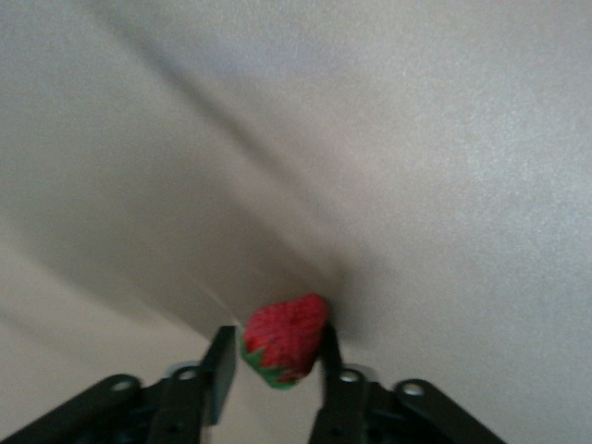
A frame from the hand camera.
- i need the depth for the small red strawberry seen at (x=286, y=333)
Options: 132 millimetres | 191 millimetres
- 132 millimetres
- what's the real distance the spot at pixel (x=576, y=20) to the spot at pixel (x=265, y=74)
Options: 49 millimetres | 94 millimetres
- 94 millimetres
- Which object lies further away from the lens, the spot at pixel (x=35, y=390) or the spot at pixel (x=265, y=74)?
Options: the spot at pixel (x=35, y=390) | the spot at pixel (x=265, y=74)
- the spot at pixel (x=35, y=390)
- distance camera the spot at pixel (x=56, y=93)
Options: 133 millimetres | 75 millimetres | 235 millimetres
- 133 millimetres
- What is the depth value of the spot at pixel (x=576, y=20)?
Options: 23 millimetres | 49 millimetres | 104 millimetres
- 104 millimetres
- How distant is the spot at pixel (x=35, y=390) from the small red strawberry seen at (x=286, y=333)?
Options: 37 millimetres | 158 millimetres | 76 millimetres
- 158 millimetres
